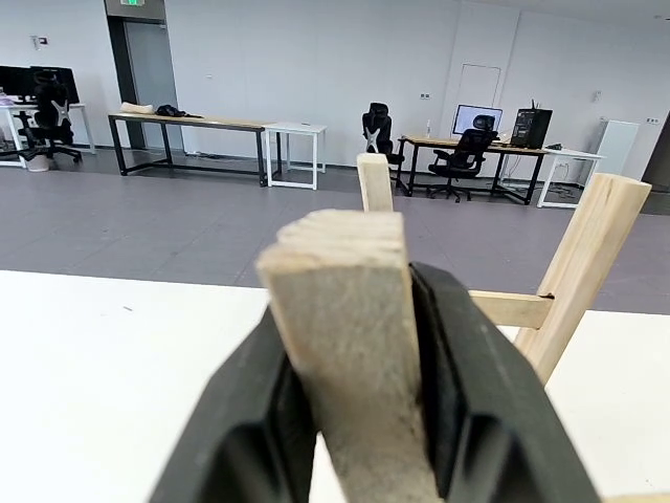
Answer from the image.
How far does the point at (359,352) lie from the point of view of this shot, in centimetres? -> 6.0 centimetres
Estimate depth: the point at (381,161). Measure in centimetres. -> 16.8 centimetres
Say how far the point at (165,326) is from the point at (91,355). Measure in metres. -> 0.074 metres
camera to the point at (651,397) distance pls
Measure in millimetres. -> 348 millimetres
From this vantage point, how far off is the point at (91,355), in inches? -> 13.4 inches
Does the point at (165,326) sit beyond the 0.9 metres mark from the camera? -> no
